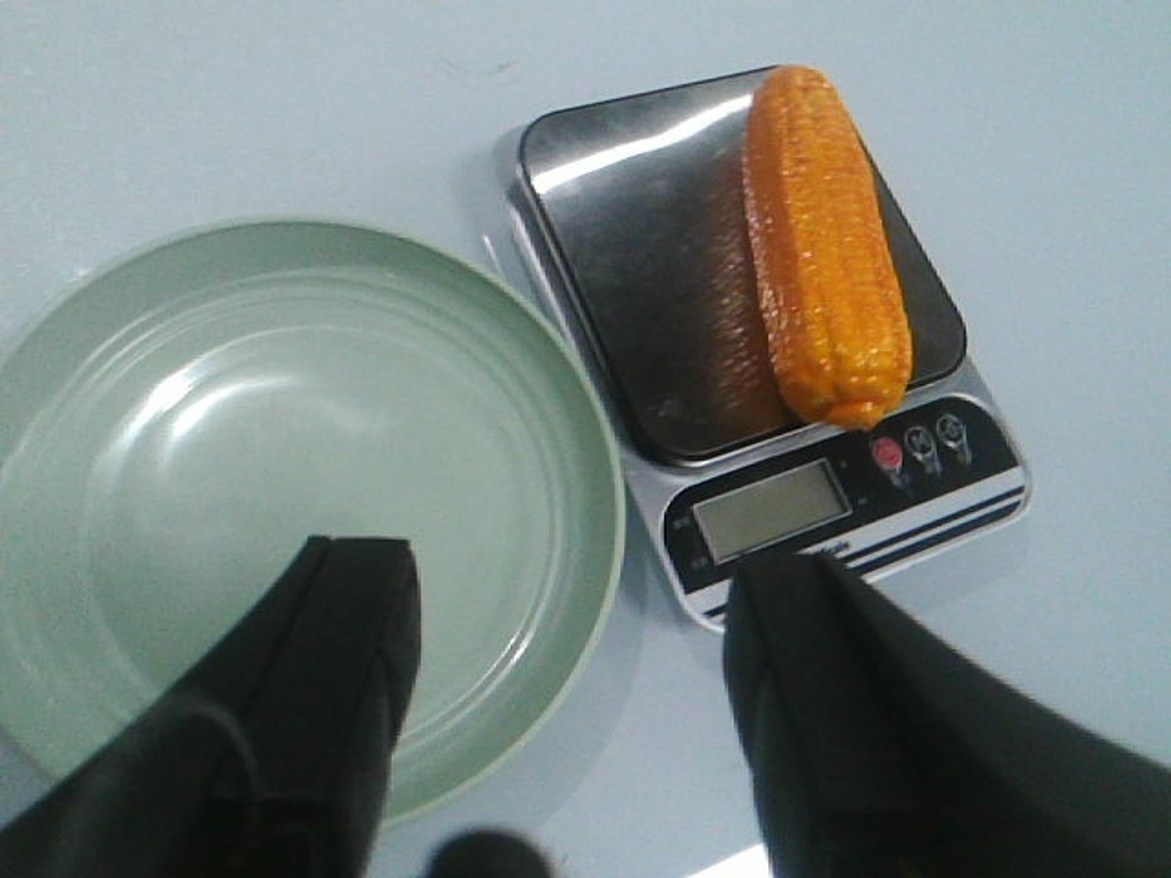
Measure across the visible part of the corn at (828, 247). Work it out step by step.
True span: about 4.3 cm
Opposite edges: (754, 263), (885, 235)
Span in the image = sqrt((885 - 754)^2 + (263 - 235)^2) = 134 px
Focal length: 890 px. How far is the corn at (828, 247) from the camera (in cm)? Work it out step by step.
Distance from the camera = focal length * true span / span in the image = 890 * 4.3 / 134 = 28.6 cm
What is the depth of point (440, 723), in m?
0.273
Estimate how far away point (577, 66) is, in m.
0.389
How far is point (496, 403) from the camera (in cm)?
31.5
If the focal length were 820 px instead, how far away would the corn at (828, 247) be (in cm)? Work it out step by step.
Distance from the camera = focal length * true span / span in the image = 820 * 4.3 / 134 = 26.3 cm
